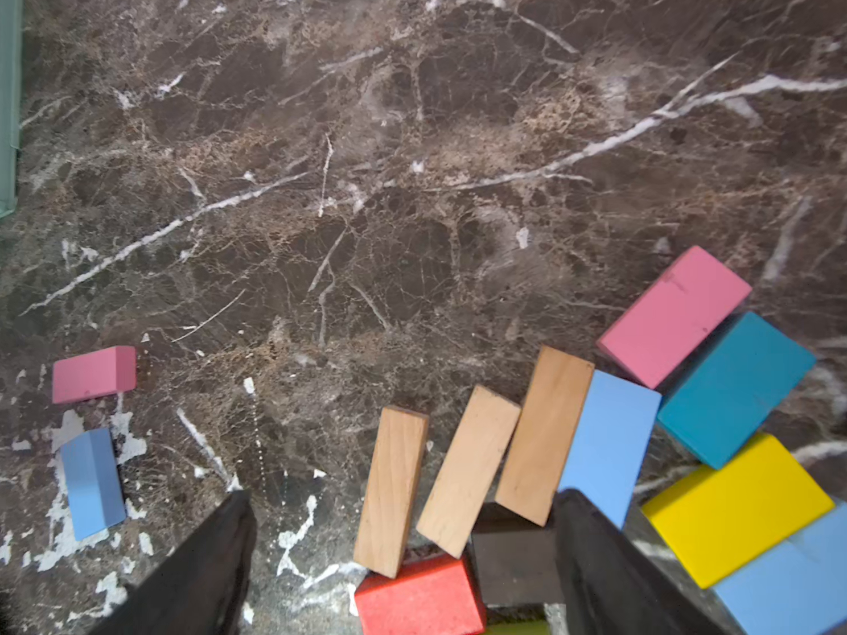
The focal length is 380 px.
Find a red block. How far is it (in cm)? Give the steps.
Position in the image: (427, 602)
Edge pixels: (355, 594), (476, 594)
Span in pixels = 476 - 355 = 121 px
True span ≈ 6.1 cm
Depth = focal length · true span / span in pixels = 380 · 6.1 / 121 = 19.2 cm
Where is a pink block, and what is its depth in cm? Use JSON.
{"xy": [693, 297], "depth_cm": 17.5}
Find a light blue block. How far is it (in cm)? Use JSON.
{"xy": [833, 567], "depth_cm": 14.8}
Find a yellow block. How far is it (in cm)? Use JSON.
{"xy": [727, 512], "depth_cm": 16.0}
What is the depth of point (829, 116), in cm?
18.3
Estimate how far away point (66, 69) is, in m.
0.353
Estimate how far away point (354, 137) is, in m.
0.255
